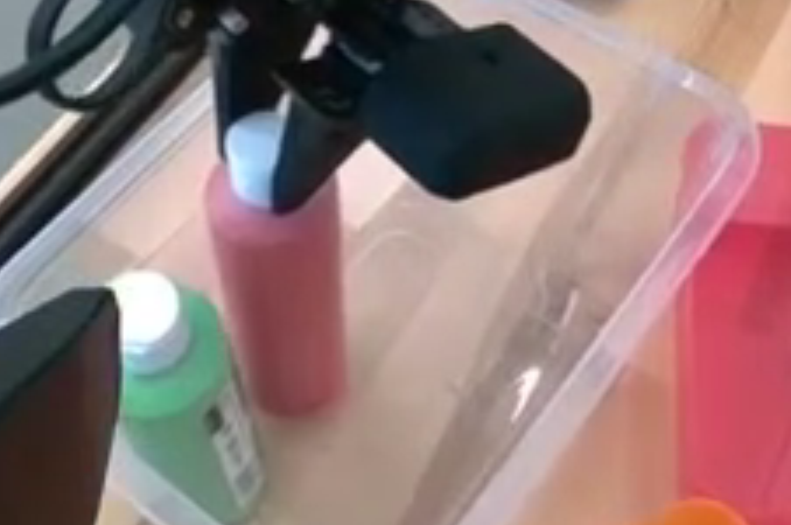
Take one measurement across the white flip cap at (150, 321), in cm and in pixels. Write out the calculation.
Real size ≈ 3.2 cm
Edge pixels: (142, 271), (159, 371)
Size in the image = √((159 − 142)² + (371 − 271)²) = 101 px
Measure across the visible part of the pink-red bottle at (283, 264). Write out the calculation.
Real size ≈ 4.5 cm
Edge pixels: (217, 272), (339, 259)
Size in the image = √((339 − 217)² + (272 − 259)²) = 123 px
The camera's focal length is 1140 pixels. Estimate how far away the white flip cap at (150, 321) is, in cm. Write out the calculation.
Depth = focal length × real size / size in the image = 1140 × 3.2 / 101 = 36.1 cm
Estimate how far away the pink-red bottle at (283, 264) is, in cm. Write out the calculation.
Depth = focal length × real size / size in the image = 1140 × 4.5 / 123 = 41.7 cm
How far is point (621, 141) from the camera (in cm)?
60.1
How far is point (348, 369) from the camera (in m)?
0.528
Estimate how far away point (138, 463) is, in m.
0.351
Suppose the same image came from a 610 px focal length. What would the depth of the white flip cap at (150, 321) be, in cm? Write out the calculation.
Depth = focal length × real size / size in the image = 610 × 3.2 / 101 = 19.3 cm
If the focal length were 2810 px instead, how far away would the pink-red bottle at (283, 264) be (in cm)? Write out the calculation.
Depth = focal length × real size / size in the image = 2810 × 4.5 / 123 = 102.8 cm
